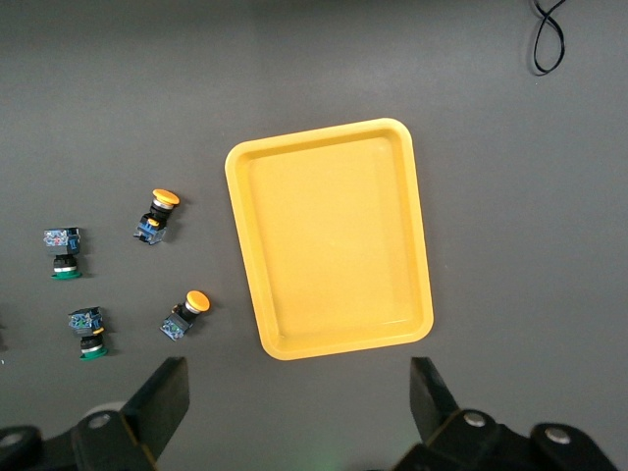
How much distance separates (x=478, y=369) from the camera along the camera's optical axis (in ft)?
2.01

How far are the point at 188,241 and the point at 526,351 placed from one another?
1.852 feet

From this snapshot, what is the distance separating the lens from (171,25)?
532 mm

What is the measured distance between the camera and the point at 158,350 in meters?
0.63

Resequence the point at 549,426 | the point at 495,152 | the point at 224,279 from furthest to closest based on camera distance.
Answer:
the point at 224,279 > the point at 495,152 > the point at 549,426

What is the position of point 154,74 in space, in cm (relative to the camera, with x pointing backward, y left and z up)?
(-54.5, 23.5, 23.6)

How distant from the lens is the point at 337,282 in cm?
59.1

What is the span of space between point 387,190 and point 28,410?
0.71m

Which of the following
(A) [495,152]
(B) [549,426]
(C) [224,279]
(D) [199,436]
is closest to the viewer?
(B) [549,426]

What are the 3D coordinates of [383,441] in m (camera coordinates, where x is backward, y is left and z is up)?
(-0.642, -0.113, -0.348)

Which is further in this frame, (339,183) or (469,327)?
(469,327)

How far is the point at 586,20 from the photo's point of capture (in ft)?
1.69

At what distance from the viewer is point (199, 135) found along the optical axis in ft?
1.83

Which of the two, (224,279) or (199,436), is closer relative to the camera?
(224,279)

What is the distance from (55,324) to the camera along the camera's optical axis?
62.5cm

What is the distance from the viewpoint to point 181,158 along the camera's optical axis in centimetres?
56.7

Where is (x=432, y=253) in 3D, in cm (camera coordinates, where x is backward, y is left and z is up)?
(-58.1, -17.7, -2.5)

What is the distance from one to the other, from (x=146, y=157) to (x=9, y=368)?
1.449 feet

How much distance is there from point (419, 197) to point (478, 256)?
0.13 meters

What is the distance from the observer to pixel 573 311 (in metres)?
0.59

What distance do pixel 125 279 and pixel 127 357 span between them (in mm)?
137

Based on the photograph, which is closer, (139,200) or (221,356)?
(139,200)

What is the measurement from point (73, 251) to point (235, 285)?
25.6 centimetres
